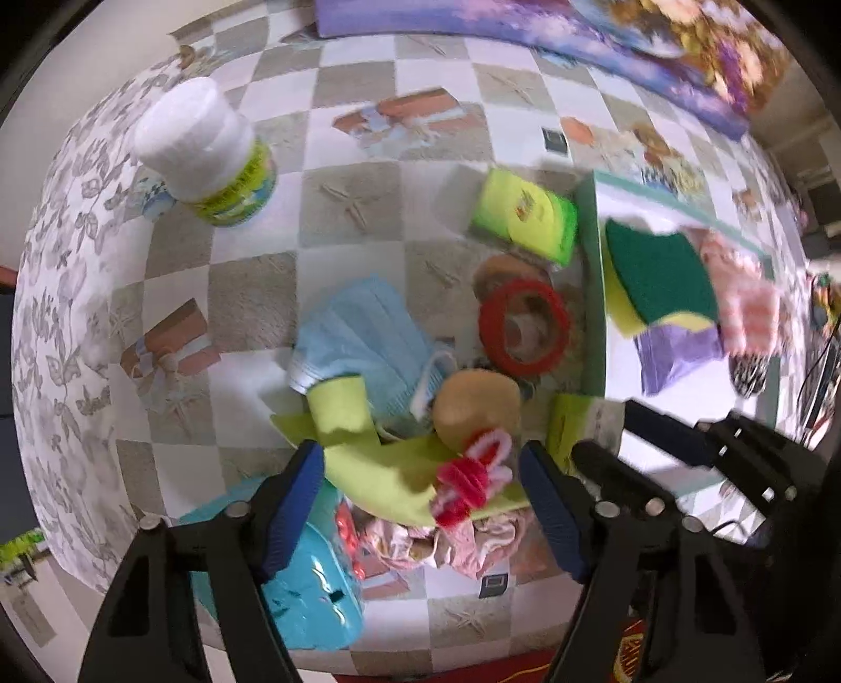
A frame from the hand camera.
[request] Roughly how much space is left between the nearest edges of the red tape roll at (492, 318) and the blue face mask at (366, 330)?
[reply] about 0.7 inches
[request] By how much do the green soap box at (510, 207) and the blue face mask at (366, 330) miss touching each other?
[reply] about 2.3 inches
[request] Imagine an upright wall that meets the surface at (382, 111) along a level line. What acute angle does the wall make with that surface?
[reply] about 90 deg
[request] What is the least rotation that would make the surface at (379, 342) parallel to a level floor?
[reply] about 9 deg
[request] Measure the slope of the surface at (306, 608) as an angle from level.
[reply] about 7 deg
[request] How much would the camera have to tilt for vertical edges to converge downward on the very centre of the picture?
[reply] about 5 deg
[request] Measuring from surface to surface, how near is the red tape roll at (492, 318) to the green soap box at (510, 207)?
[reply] about 0.5 inches
